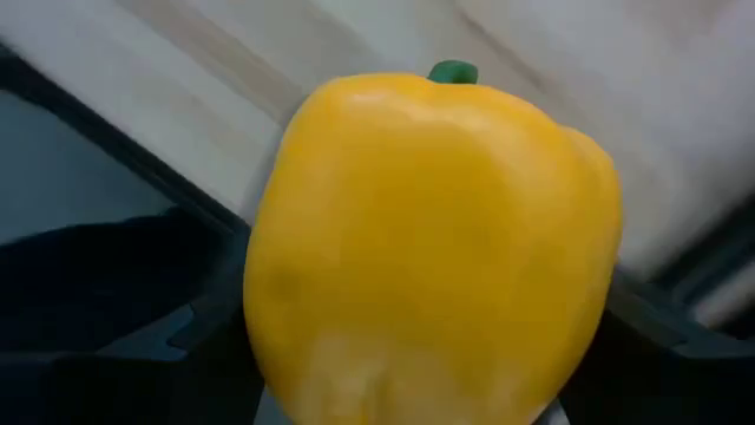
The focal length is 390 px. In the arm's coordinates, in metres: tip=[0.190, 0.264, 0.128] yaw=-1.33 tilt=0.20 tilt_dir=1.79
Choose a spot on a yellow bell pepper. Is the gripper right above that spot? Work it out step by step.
Yellow bell pepper: at (431, 255)
Where the gripper would land: (412, 277)
Offset right in the picture ~ 0.007 m
Offset up in the picture ~ 0.027 m
Picture right, in the arm's axes = (cos(yaw), sin(yaw)) = (cos(-1.33), sin(-1.33)) = (0.238, -0.971)
Picture up, in the arm's axes = (-sin(yaw), cos(yaw)) = (0.971, 0.238)
Move = offset right * picture right + offset up * picture up = 0.007 * (0.238, -0.971) + 0.027 * (0.971, 0.238) = (0.028, 0.000) m
Goal = tip + move = (0.190, 0.264) + (0.028, 0.000) = (0.218, 0.264) m
Distance to move = sqrt(0.028**2 + 0.000**2) = 0.028 m
Lined up (within 0.02 m)? 0.028 >= 0.02, so no
